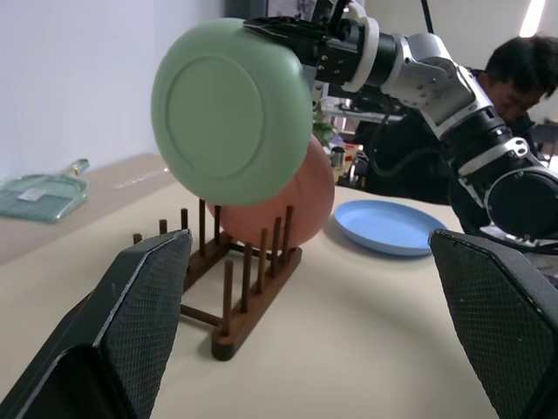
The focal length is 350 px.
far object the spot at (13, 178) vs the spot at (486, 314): spot at (13, 178)
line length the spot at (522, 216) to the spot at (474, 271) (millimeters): 285
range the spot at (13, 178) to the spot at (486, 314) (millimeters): 754
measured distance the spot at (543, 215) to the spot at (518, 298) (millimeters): 298
